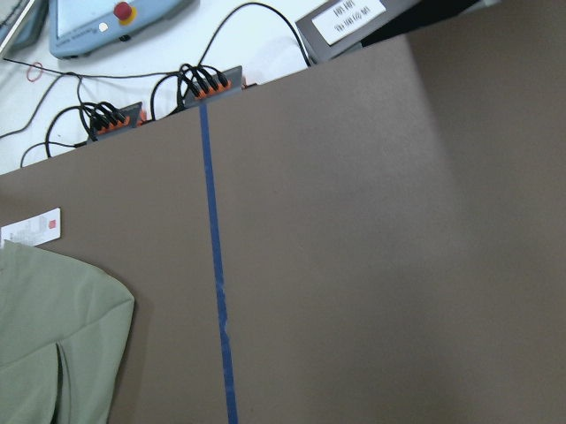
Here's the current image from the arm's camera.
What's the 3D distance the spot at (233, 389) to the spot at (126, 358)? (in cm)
13.4
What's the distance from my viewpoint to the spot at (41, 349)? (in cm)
49.5
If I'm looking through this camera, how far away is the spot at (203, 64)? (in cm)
68.9
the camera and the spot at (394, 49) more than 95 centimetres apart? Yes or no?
no
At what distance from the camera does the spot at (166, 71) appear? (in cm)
71.7
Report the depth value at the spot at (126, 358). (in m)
0.455
